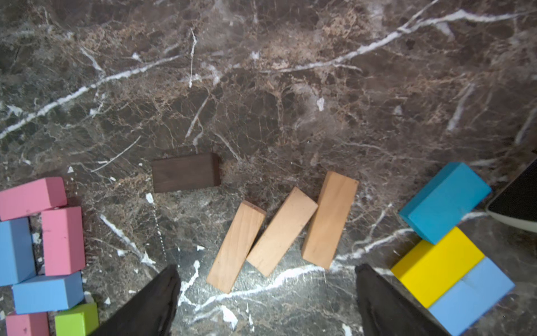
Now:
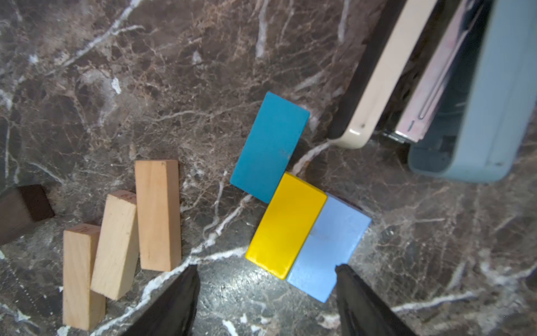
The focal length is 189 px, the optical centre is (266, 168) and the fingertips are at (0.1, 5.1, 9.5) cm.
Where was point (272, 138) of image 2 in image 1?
[456, 197]
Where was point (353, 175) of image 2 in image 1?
[495, 244]
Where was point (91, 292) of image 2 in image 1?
[245, 262]
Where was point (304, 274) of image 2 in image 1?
[446, 309]
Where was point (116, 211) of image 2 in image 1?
[298, 204]
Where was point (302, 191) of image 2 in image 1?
[466, 245]
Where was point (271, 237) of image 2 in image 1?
[428, 271]
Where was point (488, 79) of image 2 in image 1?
out of view
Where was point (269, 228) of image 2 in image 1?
[429, 263]
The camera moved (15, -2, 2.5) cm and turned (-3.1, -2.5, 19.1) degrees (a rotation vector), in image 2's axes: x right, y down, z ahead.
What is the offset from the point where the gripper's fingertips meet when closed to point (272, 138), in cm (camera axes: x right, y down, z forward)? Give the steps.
Same point in image 1: (456, 197)
Lens distortion: small
Corrected for the turn = (456, 197) rotated by (3.1, 2.5, -19.1) degrees = (471, 120)
Disparity in x = 471 − 272 = 199 px
Pixels from centre = 471 − 266 = 205 px
Depth = (focal length × move right − pixels from centre × move ahead) / disparity = (189 × 15 − 205 × 2.5) / 199 = (2835 − 512.5) / 199 = 2322.5 / 199 = 11.7 cm
Right of the camera = (x − centre x) × depth / focal length = (272 − 266) × 11.7 / 189 = 0.4 cm
Down from the camera = (y − centre y) × depth / focal length = (138 − 168) × 11.7 / 189 = -1.9 cm
From the fingertips = (right, down, depth) − fingertips = (0.4, -1.9, 11.7) − (0.1, 5.1, 9.5) = (0.3, -7.0, 2.2) cm
Would closing now pinch that exact spot? no
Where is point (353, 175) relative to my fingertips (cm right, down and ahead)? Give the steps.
Same point in image 1: (495, 244)
Lens distortion: small
Corrected for the turn = (495, 244) rotated by (3.1, 2.5, -19.1) degrees = (526, 153)
Disparity in x = 526 − 353 = 173 px
Pixels from centre = 526 − 266 = 260 px
Depth = (focal length × move right − pixels from centre × move ahead) / disparity = (189 × 15 − 260 × 2.5) / 173 = (2835 − 650) / 173 = 2185 / 173 = 12.6 cm
Right of the camera = (x − centre x) × depth / focal length = (353 − 266) × 12.6 / 189 = 5.8 cm
Down from the camera = (y − centre y) × depth / focal length = (175 − 168) × 12.6 / 189 = 0.5 cm
From the fingertips = (right, down, depth) − fingertips = (5.8, 0.5, 12.6) − (0.1, 5.1, 9.5) = (5.7, -4.6, 3.1) cm
Would closing now pinch that exact spot? no
